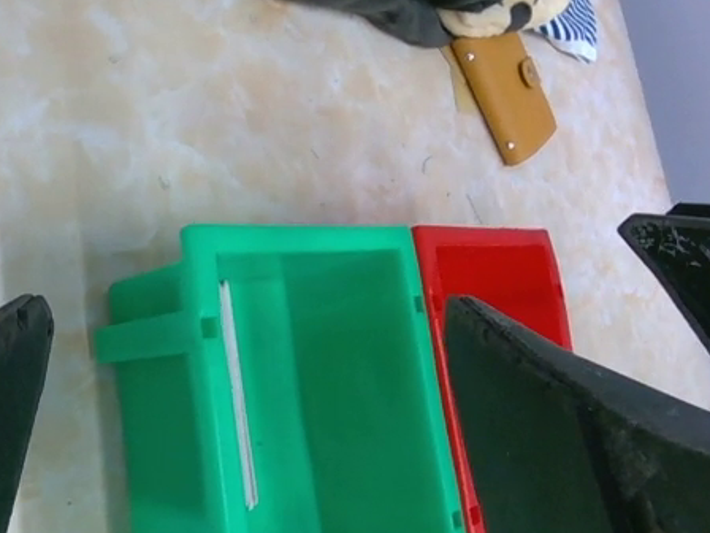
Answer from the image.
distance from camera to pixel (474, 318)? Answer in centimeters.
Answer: ~13.7 centimeters
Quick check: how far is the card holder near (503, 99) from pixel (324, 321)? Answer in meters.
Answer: ~0.271 meters
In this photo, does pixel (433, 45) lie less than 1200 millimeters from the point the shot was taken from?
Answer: yep
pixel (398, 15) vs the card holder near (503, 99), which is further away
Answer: the card holder near (503, 99)
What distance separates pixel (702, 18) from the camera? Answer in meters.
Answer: ~0.809 meters
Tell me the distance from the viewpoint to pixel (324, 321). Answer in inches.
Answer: ~13.2 inches
